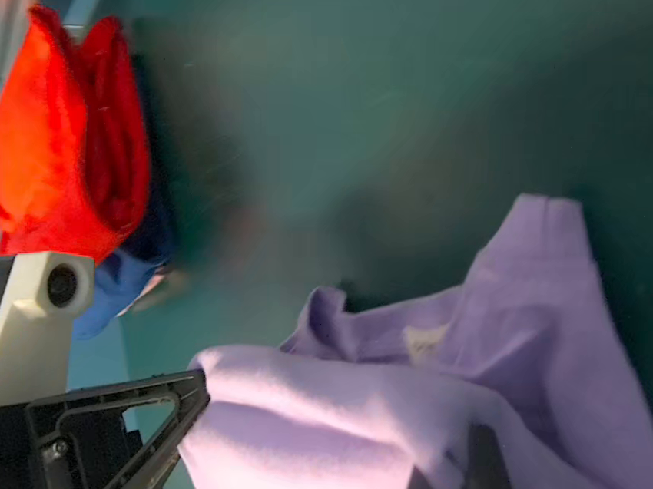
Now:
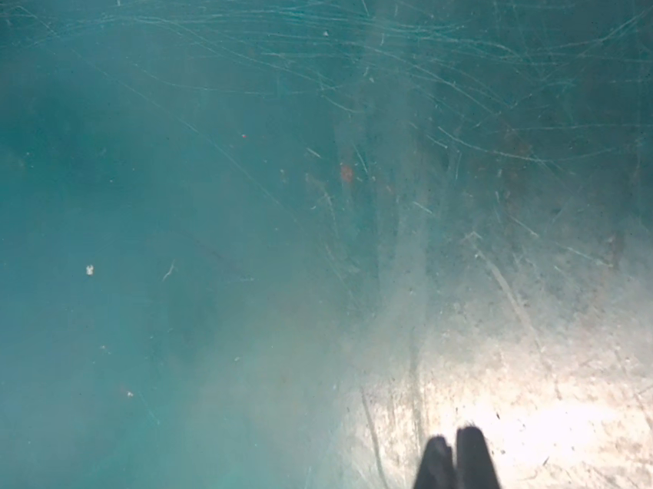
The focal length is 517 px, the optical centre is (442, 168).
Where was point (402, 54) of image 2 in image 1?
out of view
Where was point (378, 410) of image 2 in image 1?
out of view
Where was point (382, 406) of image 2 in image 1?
out of view
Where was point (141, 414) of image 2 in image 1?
out of view
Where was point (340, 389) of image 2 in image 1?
out of view
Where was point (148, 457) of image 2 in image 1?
out of view
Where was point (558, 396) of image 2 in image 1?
out of view
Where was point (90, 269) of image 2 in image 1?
out of view
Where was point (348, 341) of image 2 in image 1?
out of view
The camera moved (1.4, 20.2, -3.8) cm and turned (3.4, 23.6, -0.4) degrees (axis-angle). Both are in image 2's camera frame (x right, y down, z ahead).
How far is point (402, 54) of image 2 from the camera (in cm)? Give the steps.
Same point in image 1: out of view, so can't triangulate
Depth ≈ 18.9 cm
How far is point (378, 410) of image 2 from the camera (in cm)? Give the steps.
Same point in image 1: out of view, so can't triangulate
Depth ≈ 20.2 cm
